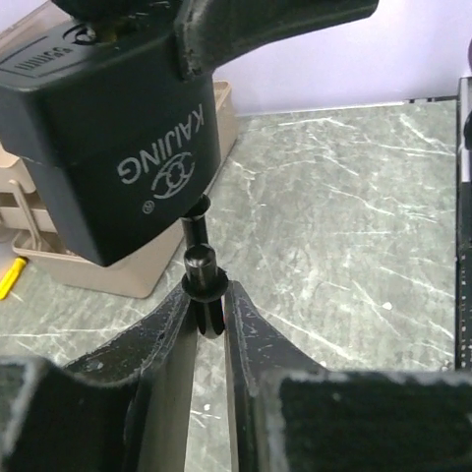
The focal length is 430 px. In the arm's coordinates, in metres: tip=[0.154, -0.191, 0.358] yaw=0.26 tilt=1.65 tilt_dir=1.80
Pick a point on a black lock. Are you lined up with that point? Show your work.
Black lock: pixel (100, 117)
Going straight down, the gripper lands at: (211, 288)
Error right in the picture ≈ 0.006 m (measured in the arm's xy plane; from this camera angle, the point appears left of the landing spot)
Error up in the picture ≈ -0.019 m (measured in the arm's xy plane; from this camera angle, the point appears above the landing spot)
Picture right, in the arm's axes = (cos(yaw), sin(yaw)) = (cos(0.26), sin(0.26)) = (0.966, 0.257)
Picture up, in the arm's axes = (-sin(yaw), cos(yaw)) = (-0.257, 0.966)
Move = error right * picture right + error up * picture up = 0.006 * (0.966, 0.257) + (-0.019) * (-0.257, 0.966) = (0.011, -0.017) m
Target = tip + move = (0.154, -0.191) + (0.011, -0.017) = (0.165, -0.208) m
Length of the move = sqrt(0.011^2 + (-0.017)^2) = 0.02025 m
Lined up (within 0.02 m)? 0.02025 >= 0.02, so no
